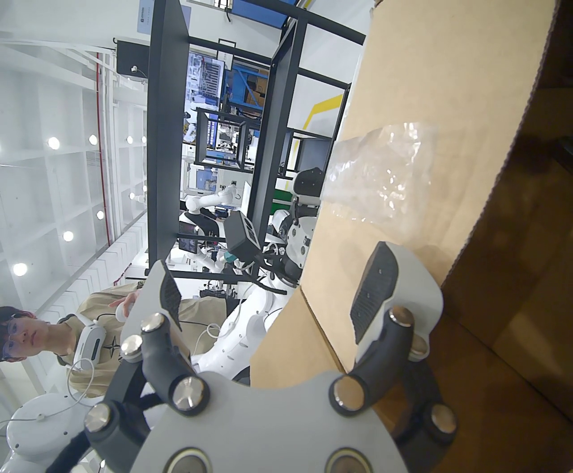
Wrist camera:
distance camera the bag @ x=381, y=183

12.1 cm

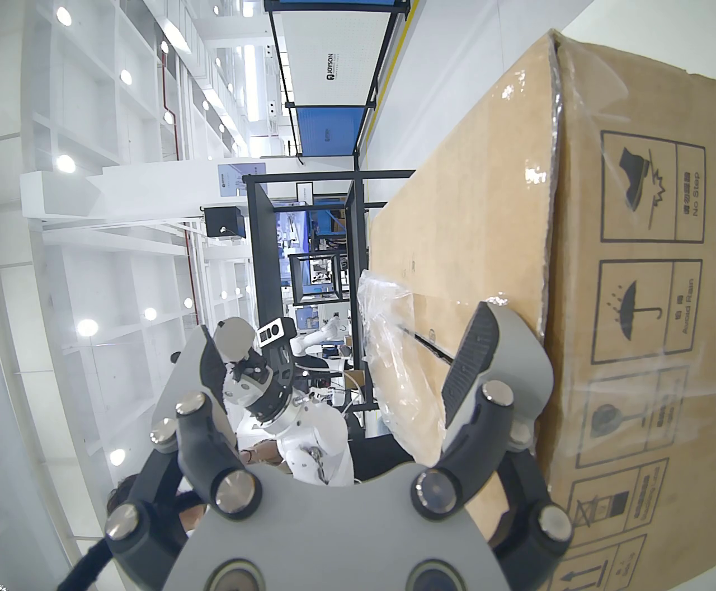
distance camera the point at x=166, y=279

423.5 cm

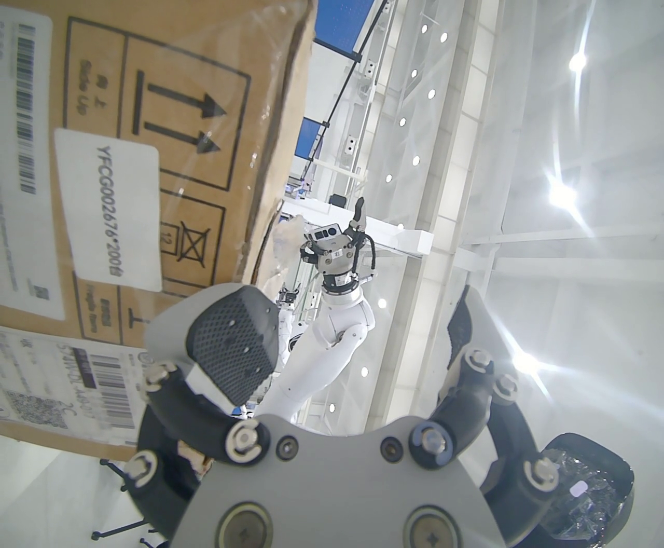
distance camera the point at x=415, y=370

530.7 cm

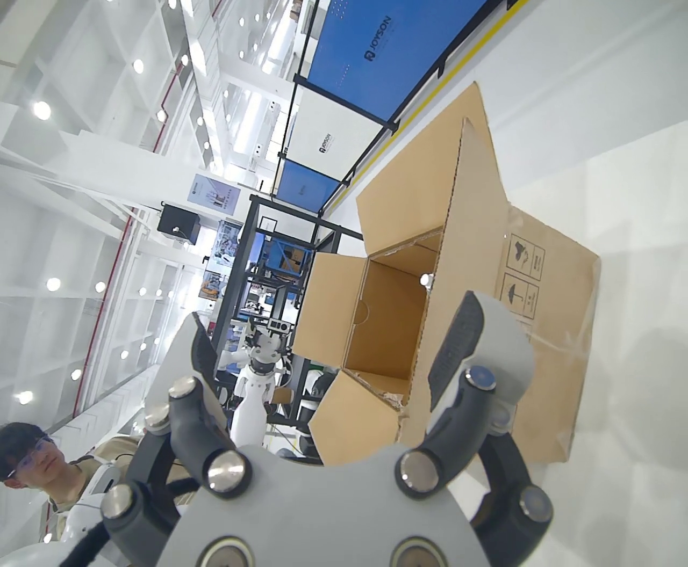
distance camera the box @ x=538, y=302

25.4 cm

